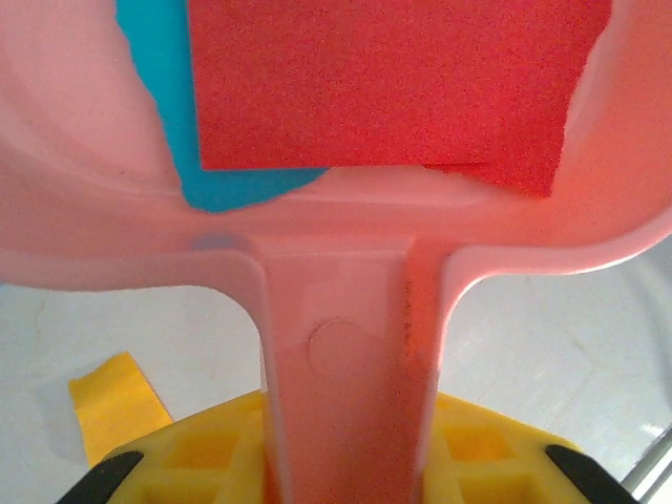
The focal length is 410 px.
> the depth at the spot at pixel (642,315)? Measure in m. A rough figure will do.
~0.36 m.
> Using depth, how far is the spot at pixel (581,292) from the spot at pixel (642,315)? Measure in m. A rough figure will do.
~0.07 m.
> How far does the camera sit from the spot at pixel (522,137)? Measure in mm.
~82 mm.
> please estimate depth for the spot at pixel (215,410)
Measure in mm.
~80 mm.
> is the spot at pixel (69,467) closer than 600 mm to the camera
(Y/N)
Y.
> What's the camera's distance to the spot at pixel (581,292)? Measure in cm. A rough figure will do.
~35 cm.
